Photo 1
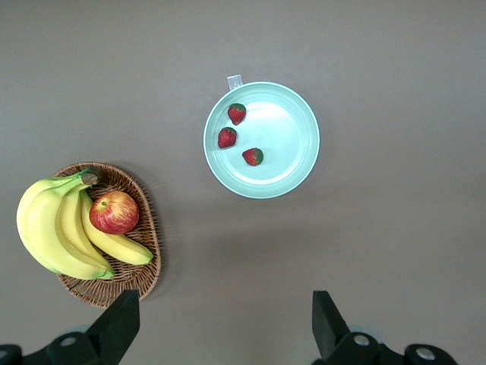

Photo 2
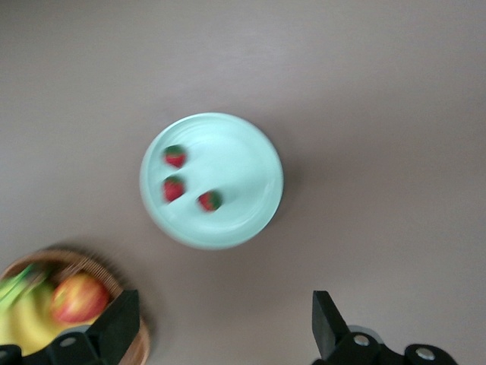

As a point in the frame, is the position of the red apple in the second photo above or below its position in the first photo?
Below.

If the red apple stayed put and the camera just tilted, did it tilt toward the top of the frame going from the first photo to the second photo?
Yes.

